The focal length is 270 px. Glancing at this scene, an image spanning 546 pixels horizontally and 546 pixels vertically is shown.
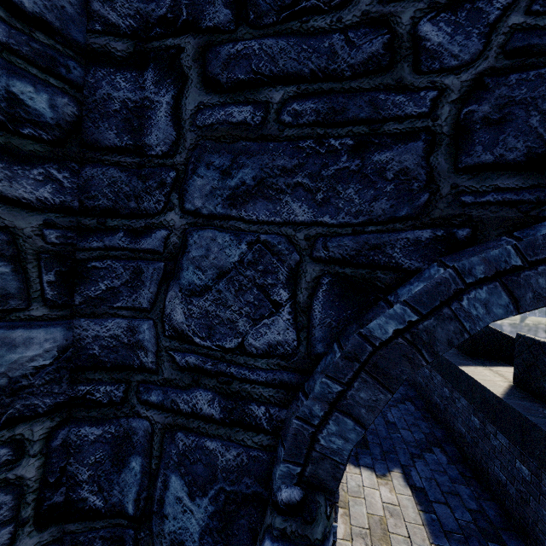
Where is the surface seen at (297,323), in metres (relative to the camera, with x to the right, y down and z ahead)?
(0.12, 0.26, 1.40)

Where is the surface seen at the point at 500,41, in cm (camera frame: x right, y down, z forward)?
(101, -103, 121)

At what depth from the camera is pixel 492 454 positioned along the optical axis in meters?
4.66

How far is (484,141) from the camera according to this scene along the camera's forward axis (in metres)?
1.23

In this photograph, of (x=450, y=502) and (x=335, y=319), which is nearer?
(x=335, y=319)

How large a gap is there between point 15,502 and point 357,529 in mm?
4306

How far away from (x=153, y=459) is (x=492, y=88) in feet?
8.37

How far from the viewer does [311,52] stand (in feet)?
4.54

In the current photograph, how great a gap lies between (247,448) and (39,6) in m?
2.47

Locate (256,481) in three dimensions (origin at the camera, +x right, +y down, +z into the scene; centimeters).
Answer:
(-9, 111, 145)

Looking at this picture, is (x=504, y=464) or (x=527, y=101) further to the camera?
(x=504, y=464)

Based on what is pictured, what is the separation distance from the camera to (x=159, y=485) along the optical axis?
1564 millimetres

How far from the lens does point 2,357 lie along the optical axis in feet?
4.29

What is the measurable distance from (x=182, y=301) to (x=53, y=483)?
122 cm

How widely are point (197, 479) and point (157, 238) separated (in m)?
1.36

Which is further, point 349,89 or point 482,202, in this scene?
point 349,89

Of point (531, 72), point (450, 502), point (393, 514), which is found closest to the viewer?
point (531, 72)

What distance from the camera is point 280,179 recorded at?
1.42 m

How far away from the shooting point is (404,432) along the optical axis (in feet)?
20.7

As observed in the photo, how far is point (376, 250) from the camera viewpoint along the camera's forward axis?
132 cm

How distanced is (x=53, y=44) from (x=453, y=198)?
2128 millimetres

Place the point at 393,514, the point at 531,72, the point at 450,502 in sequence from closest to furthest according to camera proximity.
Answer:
the point at 531,72 < the point at 393,514 < the point at 450,502

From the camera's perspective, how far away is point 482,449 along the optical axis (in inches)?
195
